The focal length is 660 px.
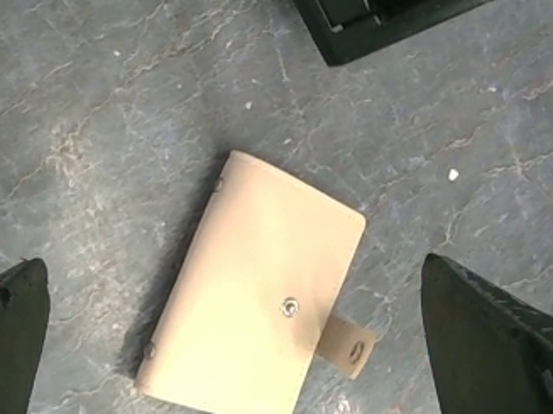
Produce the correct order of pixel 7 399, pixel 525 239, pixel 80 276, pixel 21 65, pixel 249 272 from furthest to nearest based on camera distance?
pixel 525 239 → pixel 249 272 → pixel 80 276 → pixel 21 65 → pixel 7 399

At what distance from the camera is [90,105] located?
0.25 metres

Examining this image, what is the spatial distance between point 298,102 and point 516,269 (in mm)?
191

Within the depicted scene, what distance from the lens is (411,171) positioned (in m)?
0.35

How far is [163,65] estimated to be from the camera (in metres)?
0.26

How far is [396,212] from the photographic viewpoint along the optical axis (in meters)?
0.35

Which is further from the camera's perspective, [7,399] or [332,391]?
[332,391]

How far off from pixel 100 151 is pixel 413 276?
0.608 feet

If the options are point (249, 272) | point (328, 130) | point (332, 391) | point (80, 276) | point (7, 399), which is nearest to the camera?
point (7, 399)

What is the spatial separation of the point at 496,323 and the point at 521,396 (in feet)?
0.04

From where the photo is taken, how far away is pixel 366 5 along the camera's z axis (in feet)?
0.86

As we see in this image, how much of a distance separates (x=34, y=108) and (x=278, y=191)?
0.10 m

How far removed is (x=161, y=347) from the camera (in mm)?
260

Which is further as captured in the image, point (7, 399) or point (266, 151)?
point (266, 151)

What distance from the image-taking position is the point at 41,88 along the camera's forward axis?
9.35 inches

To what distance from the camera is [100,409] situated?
26.5cm

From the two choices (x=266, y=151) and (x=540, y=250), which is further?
(x=540, y=250)

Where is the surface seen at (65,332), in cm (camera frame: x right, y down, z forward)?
(-8.2, 4.8, 25.3)

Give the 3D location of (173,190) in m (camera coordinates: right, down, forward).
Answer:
(-0.043, -0.007, 0.272)

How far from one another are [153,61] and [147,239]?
7.2 centimetres

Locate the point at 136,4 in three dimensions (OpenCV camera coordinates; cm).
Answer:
(-5.5, -7.9, 25.4)

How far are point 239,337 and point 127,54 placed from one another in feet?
0.41

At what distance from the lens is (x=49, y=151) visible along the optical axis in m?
0.24
